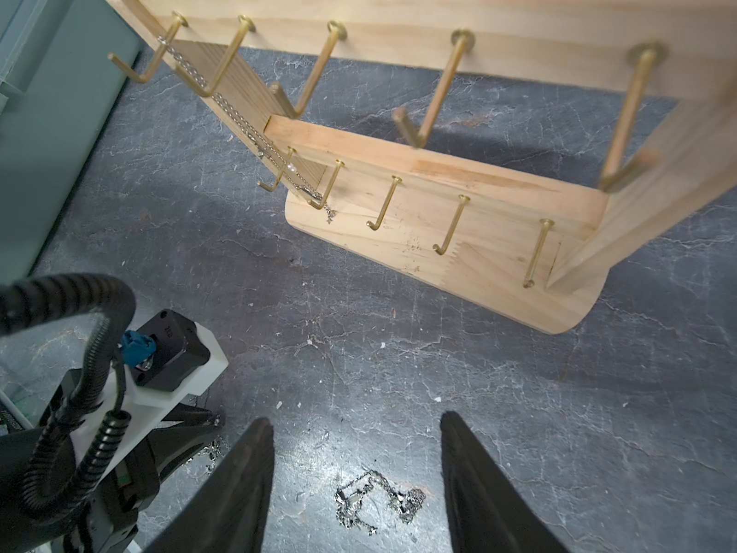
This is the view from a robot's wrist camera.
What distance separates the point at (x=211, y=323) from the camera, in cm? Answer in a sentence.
The estimated depth of the point at (x=211, y=323) from the camera is 30.3 centimetres.

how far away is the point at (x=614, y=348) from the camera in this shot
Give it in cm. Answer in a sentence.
From the lens, the point at (x=614, y=348) is about 20.8 centimetres away.

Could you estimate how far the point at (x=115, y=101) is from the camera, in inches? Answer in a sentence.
From where the picture was taken, the point at (x=115, y=101) is about 17.2 inches away.

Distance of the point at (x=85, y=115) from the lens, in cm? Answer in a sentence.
Seen from the camera, the point at (x=85, y=115) lies at a depth of 40.4 centimetres.

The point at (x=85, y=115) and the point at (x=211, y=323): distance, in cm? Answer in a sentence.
The distance from the point at (x=85, y=115) to the point at (x=211, y=323) is 36.0 centimetres.

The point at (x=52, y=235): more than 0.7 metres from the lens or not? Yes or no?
No.

